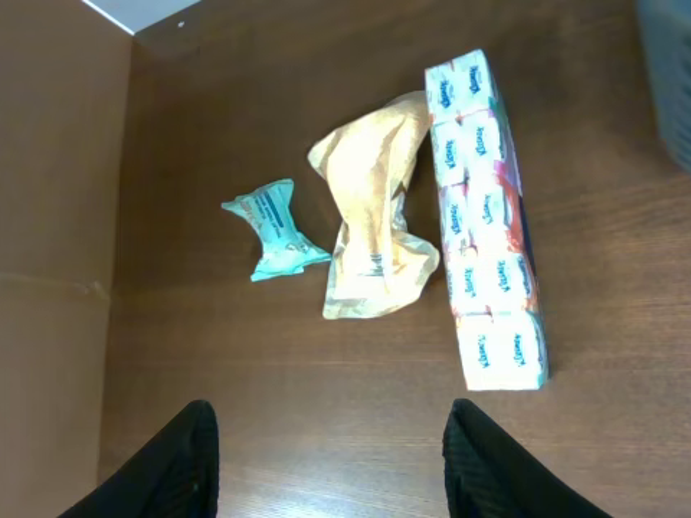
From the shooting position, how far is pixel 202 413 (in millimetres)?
82

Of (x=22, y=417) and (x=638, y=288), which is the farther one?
(x=22, y=417)

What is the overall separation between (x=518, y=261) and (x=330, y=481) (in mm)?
281

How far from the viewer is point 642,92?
380 mm

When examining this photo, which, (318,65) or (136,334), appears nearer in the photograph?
(318,65)

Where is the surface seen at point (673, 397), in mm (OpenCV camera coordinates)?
(240, 102, 336)

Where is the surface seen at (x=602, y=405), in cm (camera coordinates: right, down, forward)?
(19.9, 11.3, 35.6)

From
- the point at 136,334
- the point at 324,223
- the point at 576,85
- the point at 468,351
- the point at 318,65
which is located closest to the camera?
the point at 468,351

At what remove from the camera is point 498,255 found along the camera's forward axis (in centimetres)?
34.6

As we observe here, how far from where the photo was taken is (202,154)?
62.4 cm

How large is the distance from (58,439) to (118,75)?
1.734 ft

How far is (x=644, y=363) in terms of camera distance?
0.348 m

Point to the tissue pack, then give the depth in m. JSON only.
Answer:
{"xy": [487, 216], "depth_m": 0.355}

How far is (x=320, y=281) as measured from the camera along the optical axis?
499 mm

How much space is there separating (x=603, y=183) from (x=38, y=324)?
648 millimetres

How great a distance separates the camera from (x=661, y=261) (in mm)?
354

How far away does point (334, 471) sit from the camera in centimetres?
45.5

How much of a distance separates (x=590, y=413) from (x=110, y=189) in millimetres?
667
